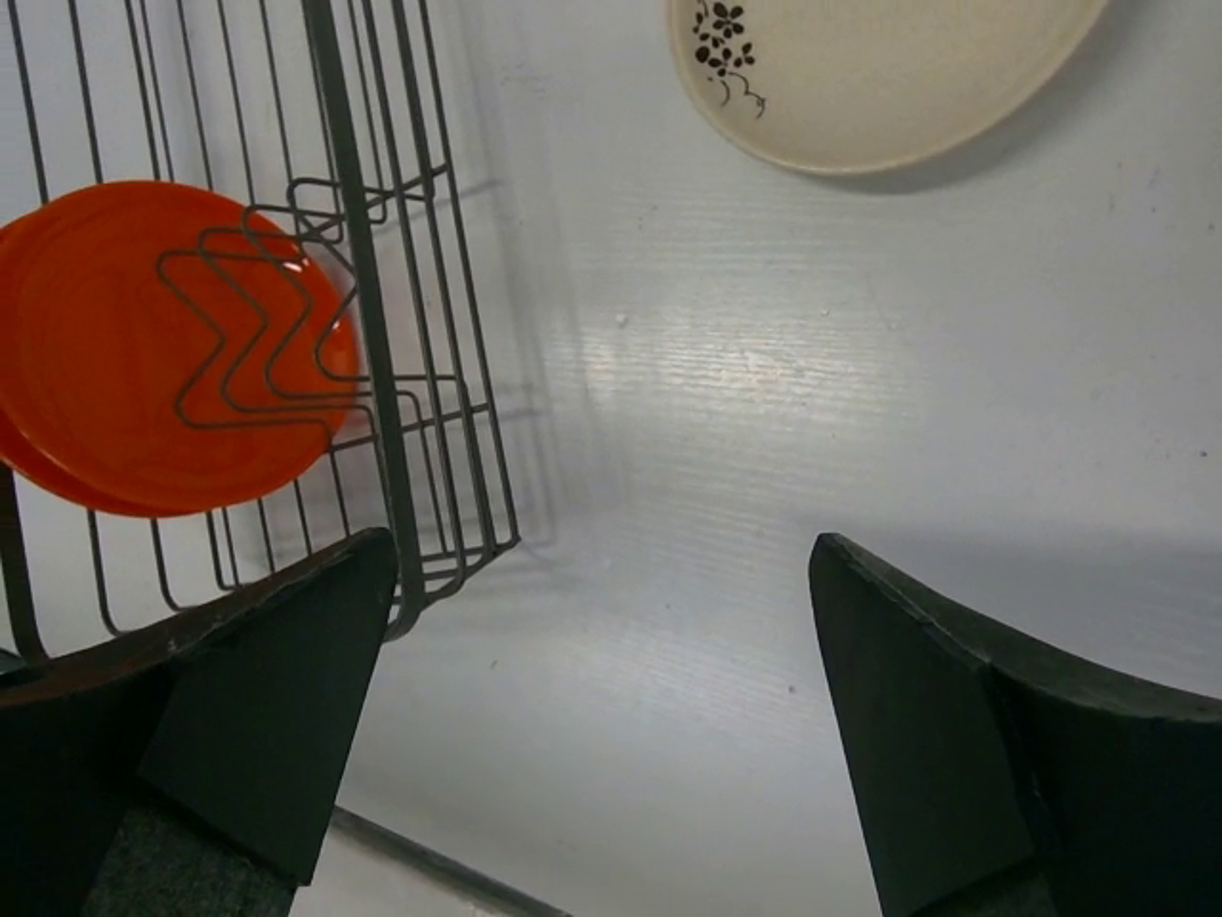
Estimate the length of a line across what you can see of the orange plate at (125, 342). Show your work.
Real size ≈ 15.2 cm
Edge pixels: (179, 186), (179, 512)
Size in the image = 512 - 186 = 326 px
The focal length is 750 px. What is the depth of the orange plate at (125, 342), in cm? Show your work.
Depth = focal length * real size / size in the image = 750 * 15.2 / 326 = 35.0 cm
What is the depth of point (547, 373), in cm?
33.8
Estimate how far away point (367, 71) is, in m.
0.376
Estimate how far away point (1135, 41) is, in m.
0.231
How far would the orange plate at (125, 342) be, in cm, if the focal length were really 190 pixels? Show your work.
Depth = focal length * real size / size in the image = 190 * 15.2 / 326 = 8.9 cm
